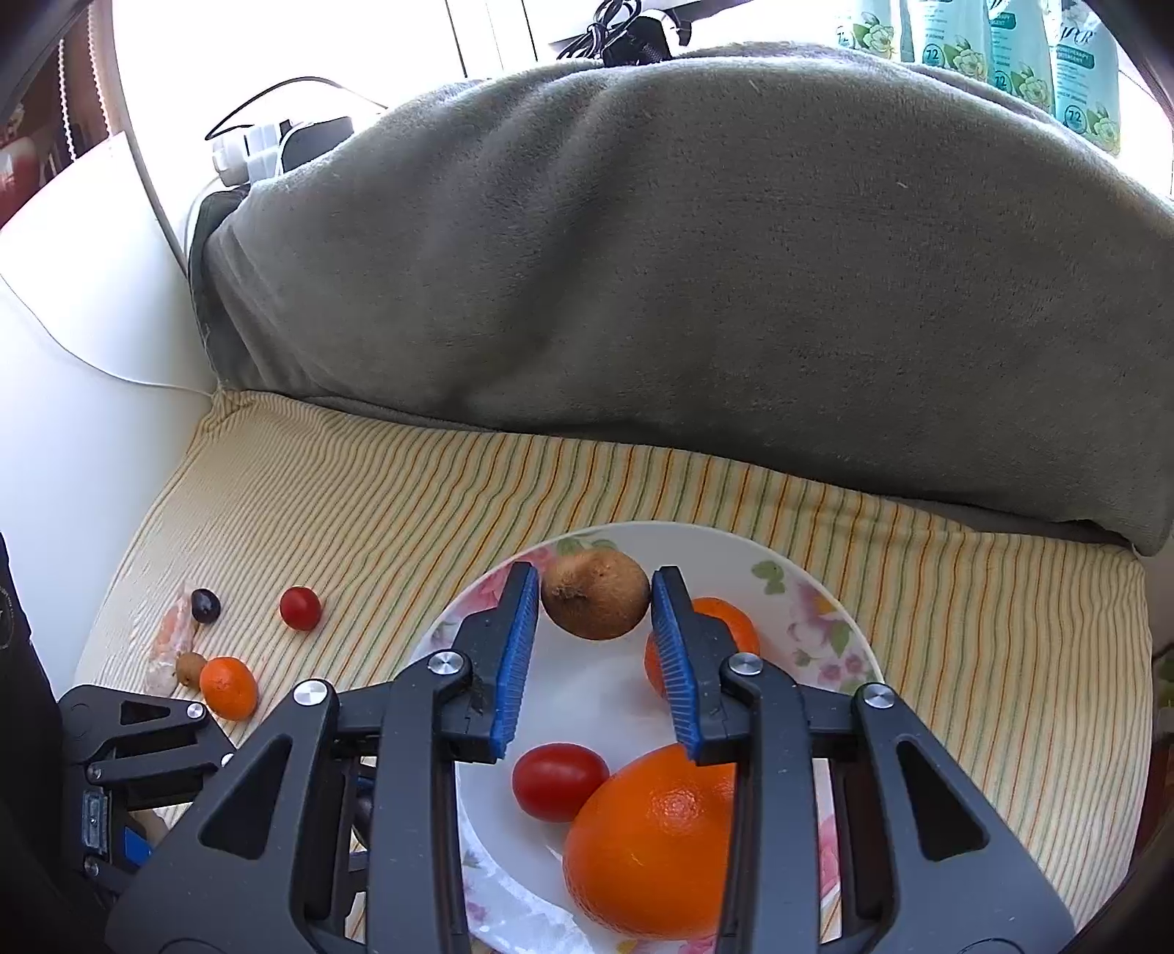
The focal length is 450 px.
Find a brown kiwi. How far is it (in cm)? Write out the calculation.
Location: (596, 594)
Edges: (595, 547), (595, 640)
Span in pixels = 640 - 547 = 93 px
Physical span ≈ 2.4 cm
Depth = focal length * physical span / span in pixels = 450 * 2.4 / 93 = 11.6 cm
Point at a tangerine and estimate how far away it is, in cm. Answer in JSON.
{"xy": [658, 839], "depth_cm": 8.0}
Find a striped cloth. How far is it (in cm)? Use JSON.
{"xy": [960, 624], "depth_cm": 13.9}
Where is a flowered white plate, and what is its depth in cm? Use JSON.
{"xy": [588, 693], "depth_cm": 16.3}
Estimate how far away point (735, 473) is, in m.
0.206
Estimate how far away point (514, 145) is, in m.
0.134
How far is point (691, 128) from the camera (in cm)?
11.6
